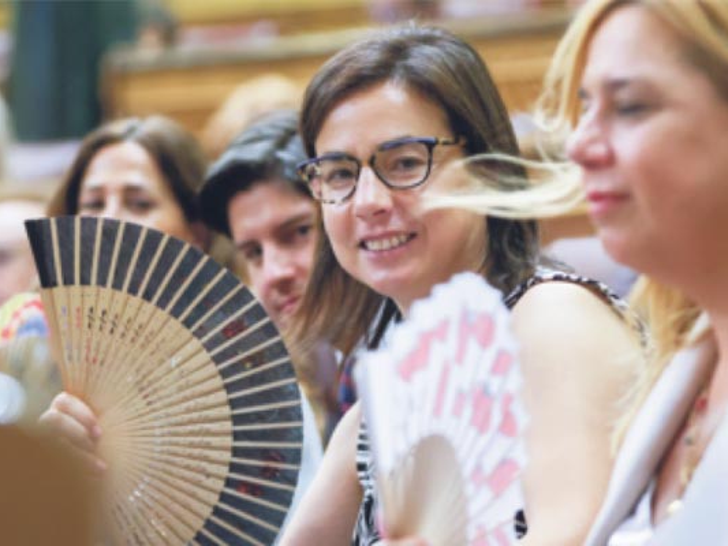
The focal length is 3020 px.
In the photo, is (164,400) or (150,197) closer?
(164,400)

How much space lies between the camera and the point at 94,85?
971 cm

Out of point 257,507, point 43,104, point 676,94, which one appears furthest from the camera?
point 43,104

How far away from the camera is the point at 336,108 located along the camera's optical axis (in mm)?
3183

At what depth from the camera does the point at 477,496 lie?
7.75 ft

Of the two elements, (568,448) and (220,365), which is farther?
(220,365)

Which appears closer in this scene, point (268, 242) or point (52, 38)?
point (268, 242)

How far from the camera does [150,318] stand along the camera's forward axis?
10.2 feet

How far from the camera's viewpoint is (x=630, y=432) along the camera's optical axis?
2.38 metres

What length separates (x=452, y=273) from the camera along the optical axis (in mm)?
3085

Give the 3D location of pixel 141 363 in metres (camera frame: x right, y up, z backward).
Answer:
(-0.23, -0.09, -3.09)

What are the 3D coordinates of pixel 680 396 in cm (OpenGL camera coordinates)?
(24, -9, -231)

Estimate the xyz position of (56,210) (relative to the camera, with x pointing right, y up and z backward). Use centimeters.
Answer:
(-48, 10, -469)

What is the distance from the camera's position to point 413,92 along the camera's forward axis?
3.14 m

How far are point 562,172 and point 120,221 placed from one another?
74 cm

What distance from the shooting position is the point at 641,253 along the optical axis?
2142 millimetres

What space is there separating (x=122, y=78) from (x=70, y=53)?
0.18 m

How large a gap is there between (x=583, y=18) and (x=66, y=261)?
98 cm

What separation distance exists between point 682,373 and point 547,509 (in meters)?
0.26

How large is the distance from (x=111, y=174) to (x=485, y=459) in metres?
2.29

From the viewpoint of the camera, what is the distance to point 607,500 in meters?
2.32

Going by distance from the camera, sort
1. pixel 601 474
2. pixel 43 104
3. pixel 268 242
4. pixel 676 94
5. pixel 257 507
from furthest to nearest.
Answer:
1. pixel 43 104
2. pixel 268 242
3. pixel 257 507
4. pixel 601 474
5. pixel 676 94

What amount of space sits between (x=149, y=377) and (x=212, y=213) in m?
1.24
